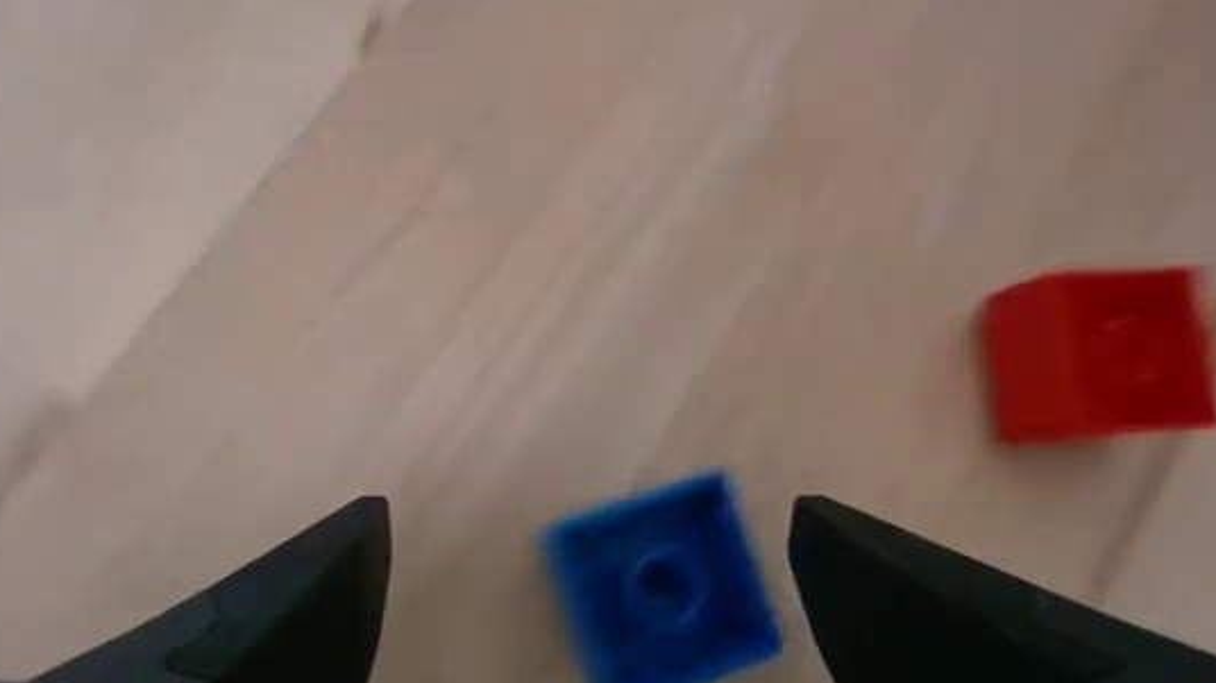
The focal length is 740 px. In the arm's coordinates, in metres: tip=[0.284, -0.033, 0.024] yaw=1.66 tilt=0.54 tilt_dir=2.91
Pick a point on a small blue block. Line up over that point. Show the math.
Small blue block: at (654, 568)
Where the gripper would land: (546, 535)
Error right in the picture ≈ 0.021 m
Error up in the picture ≈ -0.006 m
Picture right, in the arm's axes = (cos(yaw), sin(yaw)) = (cos(1.66), sin(1.66)) = (-0.089, 0.996)
Picture up, in the arm's axes = (-sin(yaw), cos(yaw)) = (-0.996, -0.089)
Move = error right × picture right + error up × picture up = 0.021 × (-0.089, 0.996) + (-0.006) × (-0.996, -0.089) = (0.004, 0.021) m
Target = tip + move = (0.284, -0.033) + (0.004, 0.021) = (0.288, -0.012) m
Length of the move = √(0.004² + 0.021²) = 0.021 m
Lined up before the move (within 0.02 m)? 0.021 ≥ 0.02, so no
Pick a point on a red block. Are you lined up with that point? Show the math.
Red block: at (1096, 343)
Where the gripper would land: (546, 535)
Error right in the picture ≈ 0.107 m
Error up in the picture ≈ 0.036 m
Picture right, in the arm's axes = (cos(yaw), sin(yaw)) = (cos(1.66), sin(1.66)) = (-0.089, 0.996)
Picture up, in the arm's axes = (-sin(yaw), cos(yaw)) = (-0.996, -0.089)
Move = error right × picture right + error up × picture up = 0.107 × (-0.089, 0.996) + 0.036 × (-0.996, -0.089) = (-0.045, 0.103) m
Target = tip + move = (0.284, -0.033) + (-0.045, 0.103) = (0.239, 0.070) m
Length of the move = √((-0.045)² + 0.103²) = 0.112 m
Lined up (within 0.02 m)? 0.112 ≥ 0.02, so no
